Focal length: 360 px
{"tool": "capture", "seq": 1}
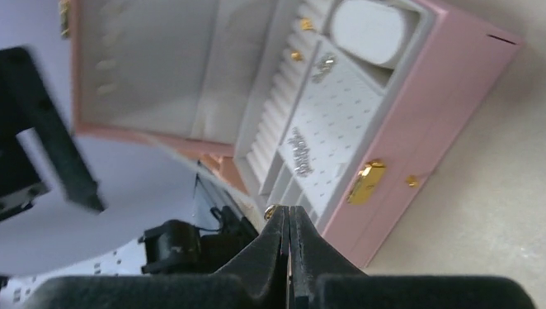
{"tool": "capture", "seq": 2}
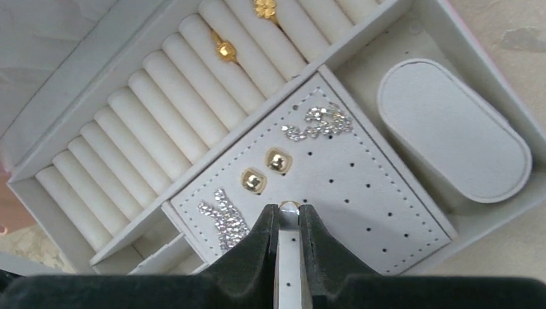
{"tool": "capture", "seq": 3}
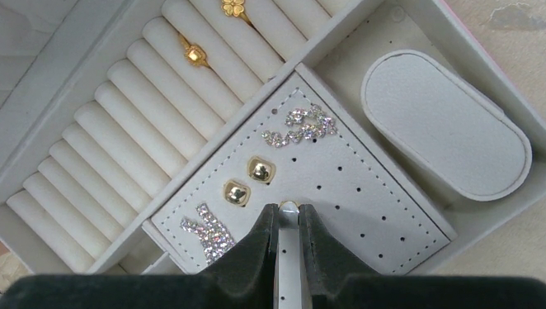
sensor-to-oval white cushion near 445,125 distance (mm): 131
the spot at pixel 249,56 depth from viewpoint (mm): 161
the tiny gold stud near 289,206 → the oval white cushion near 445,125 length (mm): 71
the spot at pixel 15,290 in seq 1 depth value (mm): 481
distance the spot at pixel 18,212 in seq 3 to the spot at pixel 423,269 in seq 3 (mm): 211
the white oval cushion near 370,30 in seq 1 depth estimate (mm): 218
